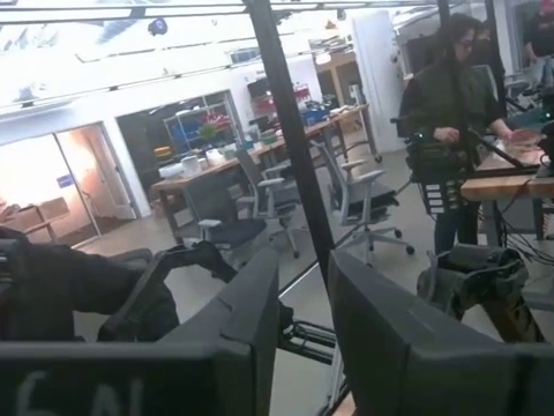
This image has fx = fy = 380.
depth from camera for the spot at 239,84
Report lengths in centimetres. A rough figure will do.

542 cm

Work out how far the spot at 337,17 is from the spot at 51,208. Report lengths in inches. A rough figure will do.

189 in

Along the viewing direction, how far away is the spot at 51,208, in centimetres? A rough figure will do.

450 cm

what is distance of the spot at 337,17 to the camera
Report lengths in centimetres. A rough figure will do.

559 cm

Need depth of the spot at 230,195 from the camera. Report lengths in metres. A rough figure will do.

3.95 m

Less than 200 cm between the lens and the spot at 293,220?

no

